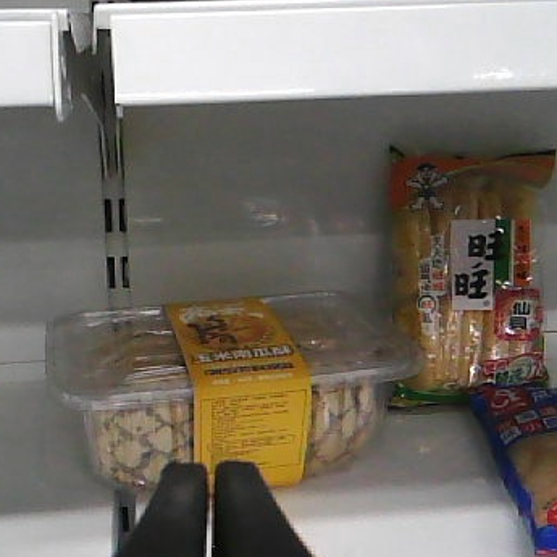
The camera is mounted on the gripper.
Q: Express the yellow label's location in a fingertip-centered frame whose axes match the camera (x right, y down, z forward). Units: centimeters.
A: [2.2, -0.2, 38.2]
